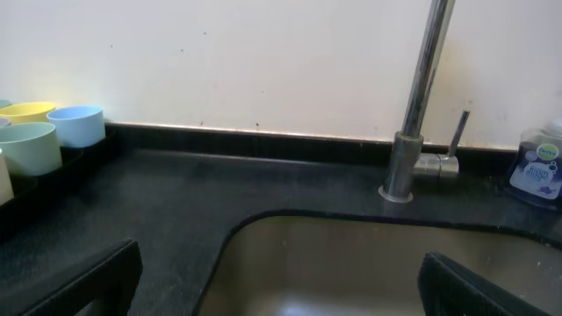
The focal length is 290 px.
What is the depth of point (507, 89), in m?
0.441
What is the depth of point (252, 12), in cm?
42.6
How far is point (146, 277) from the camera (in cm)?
28.0
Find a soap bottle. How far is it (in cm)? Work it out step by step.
Position in the image: (536, 174)
Edges: (534, 128), (534, 204)
Span in the image = 204 - 128 = 76 px
Physical span: about 11.0 cm
Distance = focal length * physical span / span in the image = 290 * 11.0 / 76 = 42.0 cm
